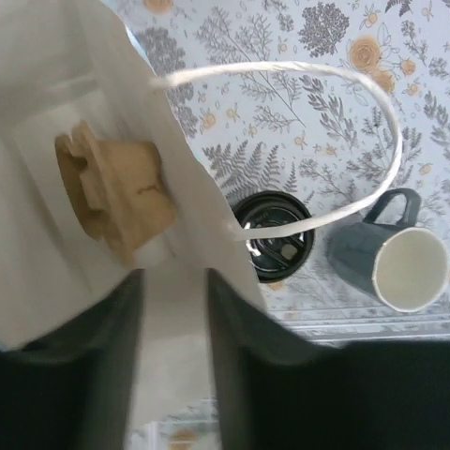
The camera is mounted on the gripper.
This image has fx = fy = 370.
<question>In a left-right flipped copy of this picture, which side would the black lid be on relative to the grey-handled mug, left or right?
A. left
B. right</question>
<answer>B</answer>
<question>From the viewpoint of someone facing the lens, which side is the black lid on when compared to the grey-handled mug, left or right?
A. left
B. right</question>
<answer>B</answer>
